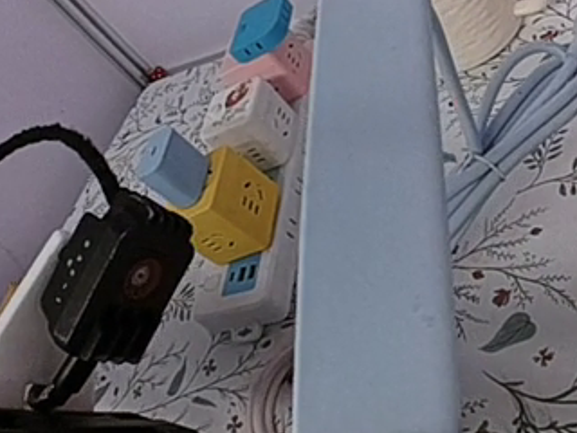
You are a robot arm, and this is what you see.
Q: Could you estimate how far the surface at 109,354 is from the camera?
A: 19.2 cm
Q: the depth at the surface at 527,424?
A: 29.0 cm
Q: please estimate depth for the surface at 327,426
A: 9.1 cm
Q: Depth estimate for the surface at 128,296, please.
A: 18.9 cm
